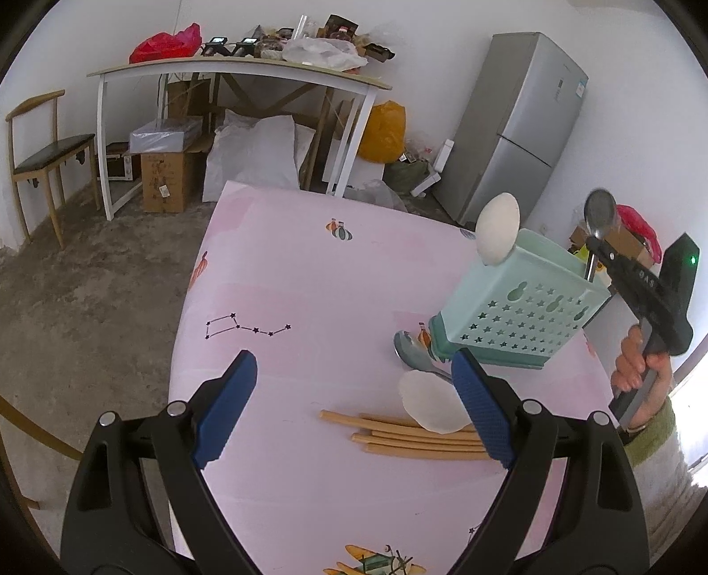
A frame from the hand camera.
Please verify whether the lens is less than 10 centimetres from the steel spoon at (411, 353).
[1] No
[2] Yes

[1]

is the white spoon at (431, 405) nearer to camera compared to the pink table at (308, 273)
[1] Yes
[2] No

[1]

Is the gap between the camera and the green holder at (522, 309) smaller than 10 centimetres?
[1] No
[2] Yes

[1]

